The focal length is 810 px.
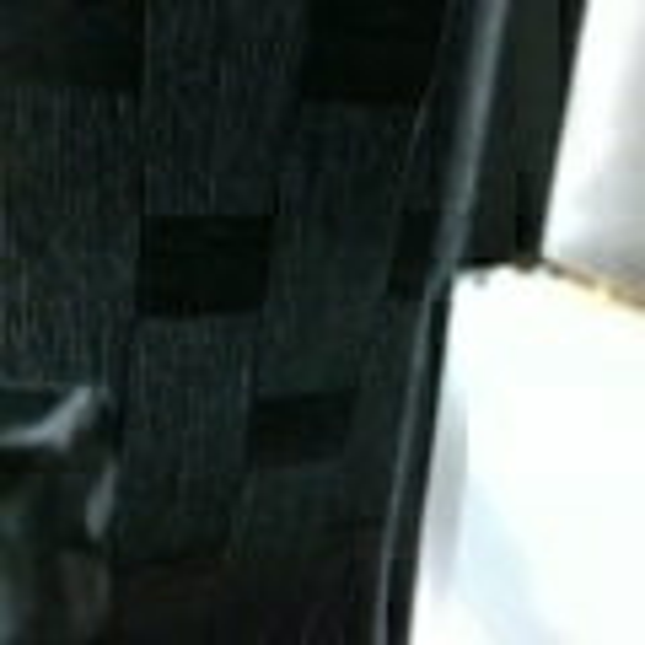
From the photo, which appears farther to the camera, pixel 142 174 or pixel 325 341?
pixel 325 341

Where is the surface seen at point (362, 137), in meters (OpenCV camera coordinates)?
(0.004, -0.055, 0.213)

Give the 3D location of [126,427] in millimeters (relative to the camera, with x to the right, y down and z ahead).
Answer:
(-64, 23, 235)

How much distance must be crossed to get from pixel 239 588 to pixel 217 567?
16 millimetres

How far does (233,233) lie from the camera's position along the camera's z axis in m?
0.214

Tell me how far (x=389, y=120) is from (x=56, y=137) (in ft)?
0.270

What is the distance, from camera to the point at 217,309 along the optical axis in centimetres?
22.4

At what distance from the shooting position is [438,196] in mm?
232

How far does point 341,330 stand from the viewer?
0.803 ft

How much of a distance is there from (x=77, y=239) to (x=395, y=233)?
0.086 meters

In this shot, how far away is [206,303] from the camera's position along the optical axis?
22.2 cm

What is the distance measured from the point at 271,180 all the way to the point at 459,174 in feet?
0.170

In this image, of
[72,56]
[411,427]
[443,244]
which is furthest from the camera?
[411,427]

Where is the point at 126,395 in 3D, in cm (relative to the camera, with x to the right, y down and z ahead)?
(-6.2, 1.3, 22.9)

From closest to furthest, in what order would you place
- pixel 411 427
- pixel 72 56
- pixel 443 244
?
pixel 72 56
pixel 443 244
pixel 411 427

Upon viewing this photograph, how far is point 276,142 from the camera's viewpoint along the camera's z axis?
20.5 centimetres

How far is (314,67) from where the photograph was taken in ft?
0.653

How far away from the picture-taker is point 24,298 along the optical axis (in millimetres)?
202

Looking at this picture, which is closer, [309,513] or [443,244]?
[443,244]

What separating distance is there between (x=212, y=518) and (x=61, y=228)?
11.3 cm

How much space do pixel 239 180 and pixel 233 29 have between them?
3.6 centimetres

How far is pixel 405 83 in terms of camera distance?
0.210 metres

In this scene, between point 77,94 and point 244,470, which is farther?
point 244,470
